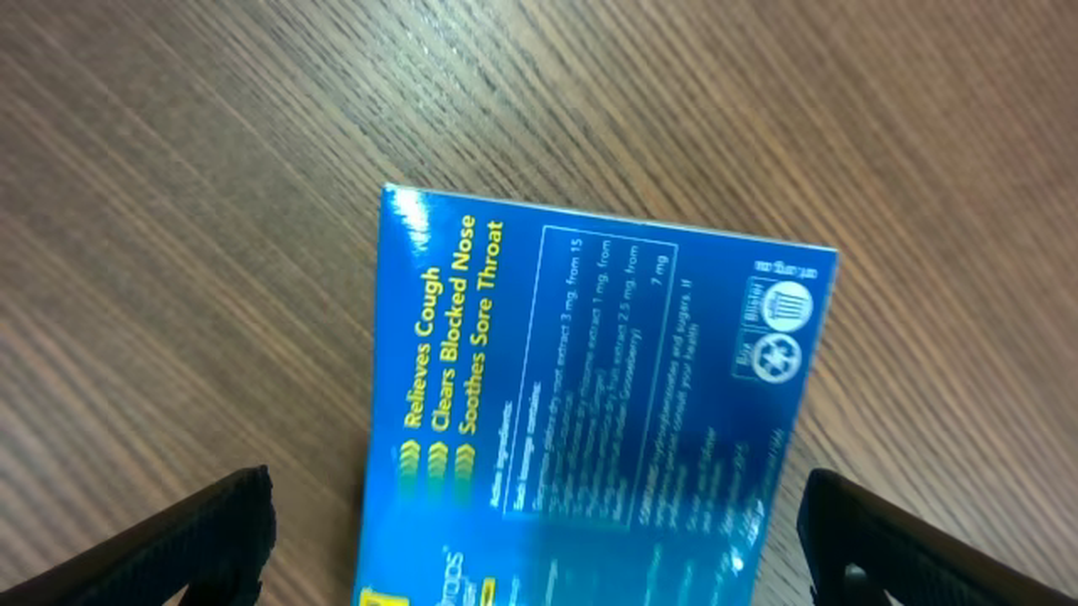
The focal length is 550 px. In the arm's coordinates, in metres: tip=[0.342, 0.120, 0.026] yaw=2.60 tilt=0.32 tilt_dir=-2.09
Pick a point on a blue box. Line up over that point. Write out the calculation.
Blue box: at (590, 404)
Where the gripper would land: (535, 486)
Gap right in the image ~ 0.009 m
Gap up in the image ~ 0.016 m
Image right, in the arm's axes = (cos(yaw), sin(yaw)) = (cos(2.60), sin(2.60)) = (-0.857, 0.516)
Image up, in the arm's axes = (-sin(yaw), cos(yaw)) = (-0.516, -0.857)
Move = gap right * image right + gap up * image up = 0.009 * (-0.857, 0.516) + 0.016 * (-0.516, -0.857) = (-0.016, -0.009) m
Target = tip + move = (0.342, 0.120) + (-0.016, -0.009) = (0.326, 0.111) m
Distance to move = sqrt((-0.016)**2 + (-0.009)**2) = 0.018 m
Already lined up (within 0.02 m)? 0.018 < 0.02, so yes
